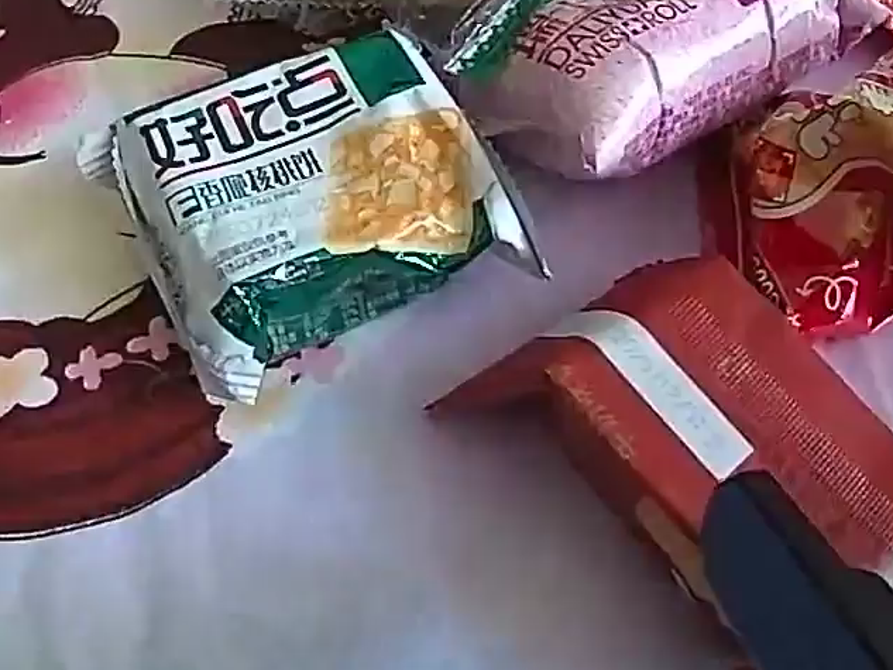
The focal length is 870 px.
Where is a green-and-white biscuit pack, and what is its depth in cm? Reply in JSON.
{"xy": [309, 206], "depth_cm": 15.1}
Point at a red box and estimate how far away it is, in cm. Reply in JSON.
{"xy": [704, 404], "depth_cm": 12.5}
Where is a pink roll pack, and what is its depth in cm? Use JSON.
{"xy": [662, 79], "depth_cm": 14.9}
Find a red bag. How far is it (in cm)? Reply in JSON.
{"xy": [886, 192], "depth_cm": 13.7}
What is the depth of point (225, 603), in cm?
13.2
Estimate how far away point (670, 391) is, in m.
0.126
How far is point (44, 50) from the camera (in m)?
0.215
